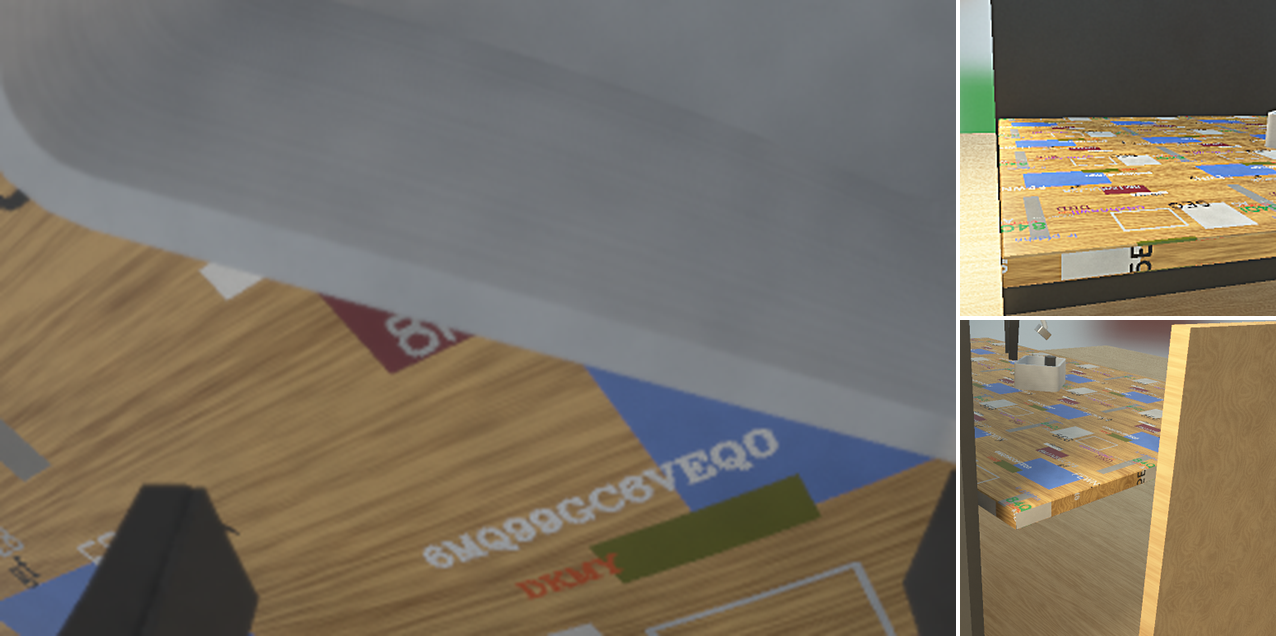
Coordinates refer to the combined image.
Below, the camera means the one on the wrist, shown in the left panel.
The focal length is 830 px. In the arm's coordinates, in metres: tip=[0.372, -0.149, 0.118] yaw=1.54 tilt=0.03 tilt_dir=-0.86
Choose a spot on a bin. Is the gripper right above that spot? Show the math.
Bin: at (684, 16)
Spot straight below the gripper: (580, 218)
Gap right in the image ~ 0.018 m
Gap up in the image ~ 0.043 m
Image right, in the arm's axes = (cos(yaw), sin(yaw)) = (cos(1.54), sin(1.54)) = (0.031, 1.000)
Image up, in the arm's axes = (-sin(yaw), cos(yaw)) = (-1.000, 0.031)
Move = gap right * image right + gap up * image up = 0.018 * (0.031, 1.000) + 0.043 * (-1.000, 0.031) = (-0.042, 0.019) m
Goal = tip + move = (0.372, -0.149) + (-0.042, 0.019) = (0.330, -0.130) m
Length of the move = sqrt((-0.042)**2 + 0.019**2) = 0.046 m
Lined up (within 0.02 m)? 0.046 >= 0.02, so no
